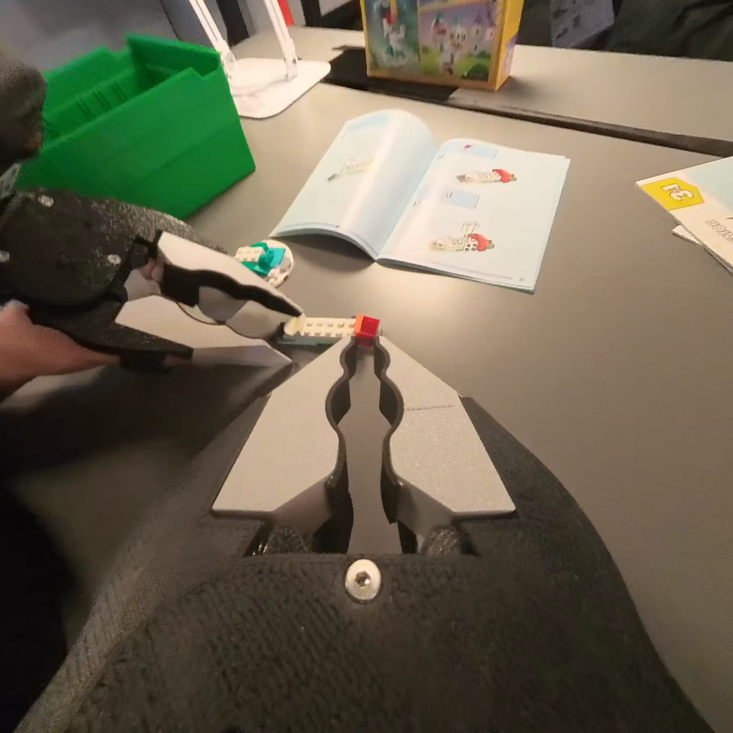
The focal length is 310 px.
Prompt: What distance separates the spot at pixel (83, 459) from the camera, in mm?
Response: 217 millimetres

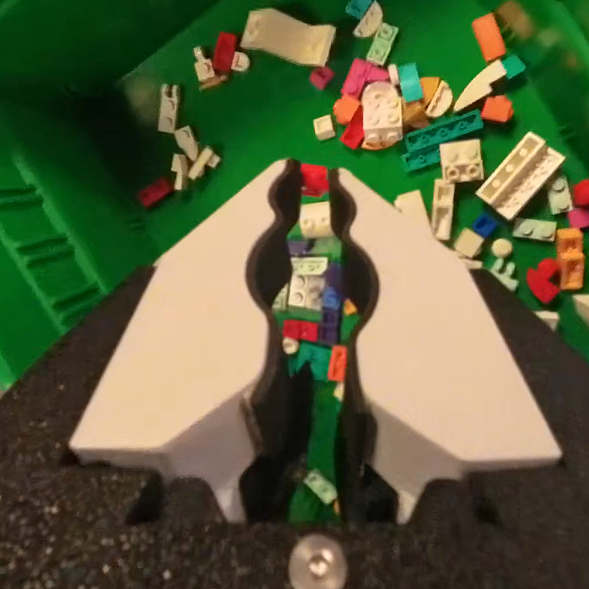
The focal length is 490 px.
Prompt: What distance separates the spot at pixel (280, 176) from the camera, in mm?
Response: 121 millimetres

